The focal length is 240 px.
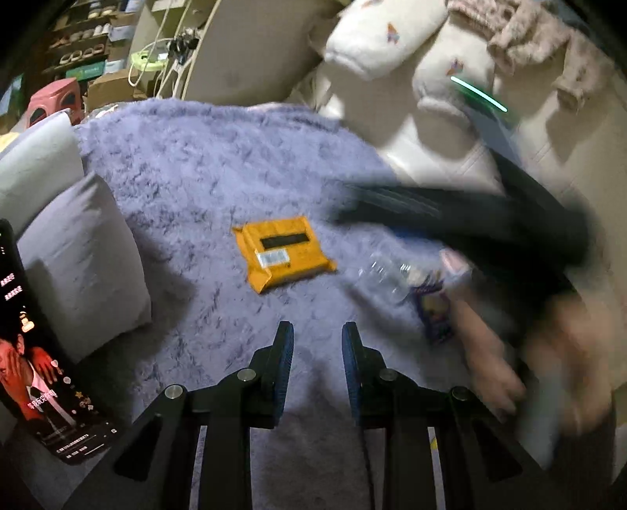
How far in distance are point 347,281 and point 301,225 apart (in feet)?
0.26

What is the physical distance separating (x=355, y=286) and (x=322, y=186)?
16.5cm

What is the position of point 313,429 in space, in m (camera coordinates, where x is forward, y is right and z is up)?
(0.160, -0.004, -0.128)

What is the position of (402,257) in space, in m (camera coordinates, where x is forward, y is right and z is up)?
(0.343, 0.125, 0.015)

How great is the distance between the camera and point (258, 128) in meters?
0.35

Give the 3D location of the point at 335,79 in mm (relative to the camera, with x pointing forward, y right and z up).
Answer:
(492, 44, 494)

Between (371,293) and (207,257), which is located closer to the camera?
(207,257)

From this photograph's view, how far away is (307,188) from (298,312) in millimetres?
186

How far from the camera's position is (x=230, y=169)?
0.28 metres

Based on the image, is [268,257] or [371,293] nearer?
[268,257]

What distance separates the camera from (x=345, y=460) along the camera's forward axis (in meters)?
0.15

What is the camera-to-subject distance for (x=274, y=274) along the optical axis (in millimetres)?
211

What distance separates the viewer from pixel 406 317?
28.0 centimetres

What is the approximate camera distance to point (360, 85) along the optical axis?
0.47 m

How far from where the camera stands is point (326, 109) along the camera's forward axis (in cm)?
55.8

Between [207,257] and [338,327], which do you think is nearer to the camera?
[207,257]

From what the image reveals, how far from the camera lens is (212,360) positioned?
157 mm

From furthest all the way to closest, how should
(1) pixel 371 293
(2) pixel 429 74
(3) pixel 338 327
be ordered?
(2) pixel 429 74, (1) pixel 371 293, (3) pixel 338 327

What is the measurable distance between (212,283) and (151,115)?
323 mm

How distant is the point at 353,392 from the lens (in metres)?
0.08

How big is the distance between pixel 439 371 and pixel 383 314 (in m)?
0.11

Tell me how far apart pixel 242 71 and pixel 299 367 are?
1.959ft

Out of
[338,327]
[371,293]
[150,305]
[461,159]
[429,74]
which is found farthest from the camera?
[461,159]
